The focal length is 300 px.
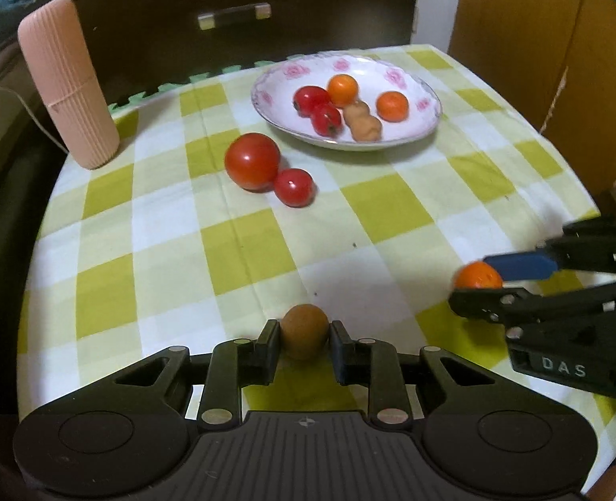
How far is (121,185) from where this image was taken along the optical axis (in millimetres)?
236

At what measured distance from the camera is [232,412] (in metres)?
0.06

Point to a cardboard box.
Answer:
(538, 50)

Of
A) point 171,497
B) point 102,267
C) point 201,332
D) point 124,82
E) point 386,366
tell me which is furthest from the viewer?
point 124,82

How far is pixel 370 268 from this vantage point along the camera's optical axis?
0.20 metres

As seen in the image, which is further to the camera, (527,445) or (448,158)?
(448,158)

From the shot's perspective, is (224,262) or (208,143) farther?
(208,143)

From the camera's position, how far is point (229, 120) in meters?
0.28

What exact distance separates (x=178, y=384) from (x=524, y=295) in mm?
150

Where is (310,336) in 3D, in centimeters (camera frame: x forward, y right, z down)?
(14.4, 0.1, 4.3)

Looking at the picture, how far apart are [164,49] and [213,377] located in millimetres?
406

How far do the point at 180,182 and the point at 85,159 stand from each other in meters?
0.12

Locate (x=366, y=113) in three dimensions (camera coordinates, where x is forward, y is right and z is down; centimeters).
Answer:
(24.5, 5.2, -12.3)

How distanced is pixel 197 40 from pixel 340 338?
1.301 feet

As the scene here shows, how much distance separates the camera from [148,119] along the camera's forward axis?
294mm

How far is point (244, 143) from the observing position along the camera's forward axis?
203 millimetres

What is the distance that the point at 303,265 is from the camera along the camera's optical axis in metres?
0.20

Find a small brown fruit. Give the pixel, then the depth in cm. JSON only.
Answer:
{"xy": [305, 336], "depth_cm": 14.4}

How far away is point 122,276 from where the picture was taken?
187 millimetres
